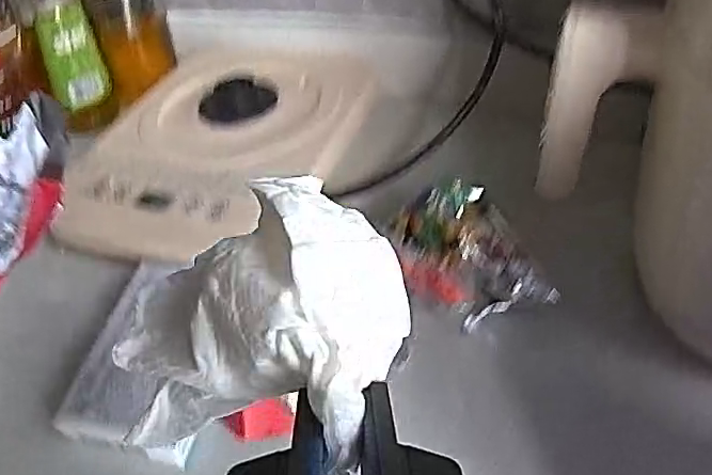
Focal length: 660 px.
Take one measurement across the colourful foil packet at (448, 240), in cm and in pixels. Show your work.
True size ≈ 7.0 cm
Opposite edges: (418, 197), (499, 313)
Size in the image = √((499 - 418)² + (313 - 197)²) = 141 px
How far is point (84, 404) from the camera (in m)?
0.282
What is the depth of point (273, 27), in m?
0.508
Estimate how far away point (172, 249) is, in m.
0.348
